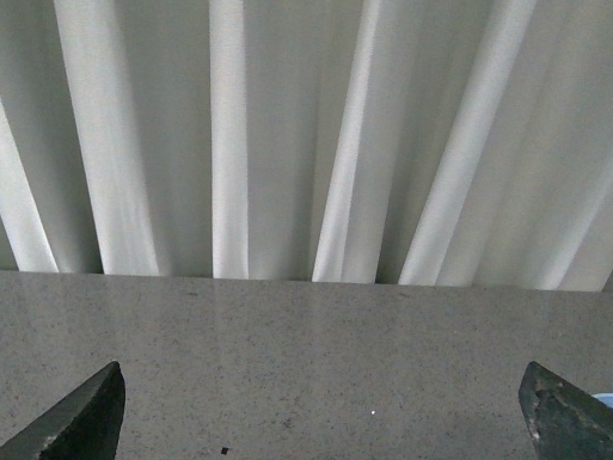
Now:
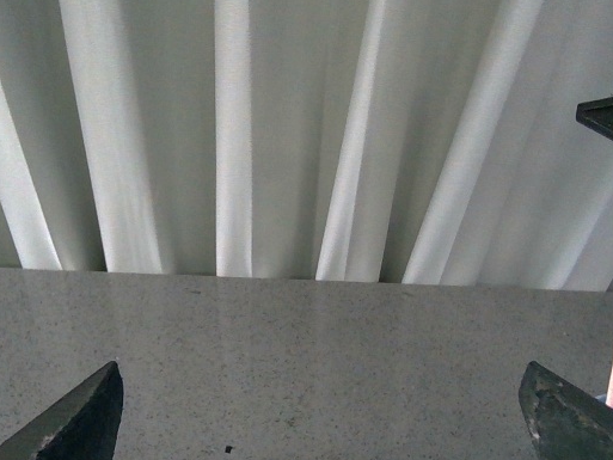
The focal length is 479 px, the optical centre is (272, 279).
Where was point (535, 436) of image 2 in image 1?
on the gripper
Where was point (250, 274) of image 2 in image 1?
[246, 276]
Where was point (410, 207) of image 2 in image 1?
[406, 208]
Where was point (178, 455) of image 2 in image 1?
[174, 457]
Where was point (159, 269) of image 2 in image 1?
[156, 271]
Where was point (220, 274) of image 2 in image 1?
[216, 276]
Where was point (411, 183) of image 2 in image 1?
[407, 184]
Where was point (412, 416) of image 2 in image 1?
[408, 417]
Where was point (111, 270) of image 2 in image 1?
[108, 273]
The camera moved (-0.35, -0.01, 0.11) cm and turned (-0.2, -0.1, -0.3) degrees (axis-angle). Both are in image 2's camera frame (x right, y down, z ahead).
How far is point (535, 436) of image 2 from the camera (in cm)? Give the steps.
Match in image 1: it moves with the camera, so can't triangulate
Estimated depth ≈ 9.5 cm
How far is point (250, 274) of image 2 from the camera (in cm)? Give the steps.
Match in image 1: (246, 276)
Lens distortion: small
Corrected for the turn = (246, 276) rotated by (0.2, 0.1, 0.3) degrees = (247, 274)
Shift in x = 247 - 250 = -3 px, too small to triangulate
Estimated depth ≈ 65.9 cm
